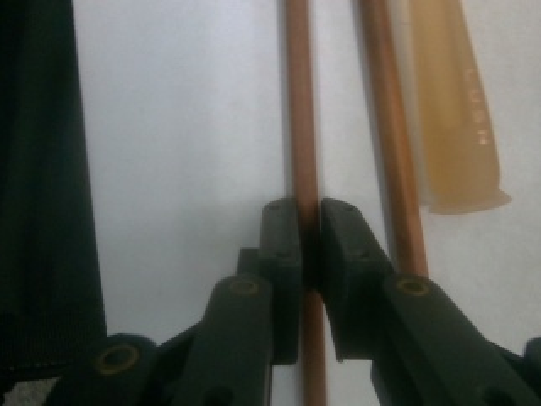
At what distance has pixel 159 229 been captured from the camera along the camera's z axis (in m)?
0.108

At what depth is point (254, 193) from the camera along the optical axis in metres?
0.108

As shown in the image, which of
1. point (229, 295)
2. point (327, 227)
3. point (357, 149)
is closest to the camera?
point (229, 295)

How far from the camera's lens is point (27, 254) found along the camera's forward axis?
0.161 meters

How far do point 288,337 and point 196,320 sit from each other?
4.8 cm

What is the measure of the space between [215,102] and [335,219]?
49 mm

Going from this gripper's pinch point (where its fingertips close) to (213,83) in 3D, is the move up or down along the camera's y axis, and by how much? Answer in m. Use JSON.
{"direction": "up", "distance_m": 0.040}

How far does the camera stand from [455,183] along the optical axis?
0.318 feet

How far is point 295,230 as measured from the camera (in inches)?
3.14

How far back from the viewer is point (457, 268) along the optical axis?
4.54 inches

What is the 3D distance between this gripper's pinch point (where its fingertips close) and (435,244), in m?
0.042

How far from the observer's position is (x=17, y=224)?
0.503 ft

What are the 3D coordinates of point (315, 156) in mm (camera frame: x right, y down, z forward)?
(13, -13, 107)

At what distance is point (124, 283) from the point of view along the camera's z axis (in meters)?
0.109

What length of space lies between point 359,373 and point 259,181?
0.065m

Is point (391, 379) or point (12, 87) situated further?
point (12, 87)

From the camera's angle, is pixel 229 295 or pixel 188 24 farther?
pixel 188 24

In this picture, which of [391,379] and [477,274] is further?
[477,274]

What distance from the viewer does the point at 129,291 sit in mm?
110

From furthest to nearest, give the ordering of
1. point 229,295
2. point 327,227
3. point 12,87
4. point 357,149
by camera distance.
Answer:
1. point 12,87
2. point 357,149
3. point 327,227
4. point 229,295

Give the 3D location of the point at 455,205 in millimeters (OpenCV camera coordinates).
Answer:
(50, 1, 99)

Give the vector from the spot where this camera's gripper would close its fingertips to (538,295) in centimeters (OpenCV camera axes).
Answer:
(7.8, 2.4, 0.6)

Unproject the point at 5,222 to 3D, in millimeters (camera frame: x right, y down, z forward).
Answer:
(-108, 8, 151)

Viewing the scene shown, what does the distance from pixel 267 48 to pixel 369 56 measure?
29 mm

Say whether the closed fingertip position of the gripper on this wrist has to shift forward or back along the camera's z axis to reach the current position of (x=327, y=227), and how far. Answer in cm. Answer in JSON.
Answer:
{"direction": "back", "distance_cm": 2.7}

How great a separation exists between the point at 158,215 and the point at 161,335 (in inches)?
1.47

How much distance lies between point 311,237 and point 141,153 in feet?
0.177
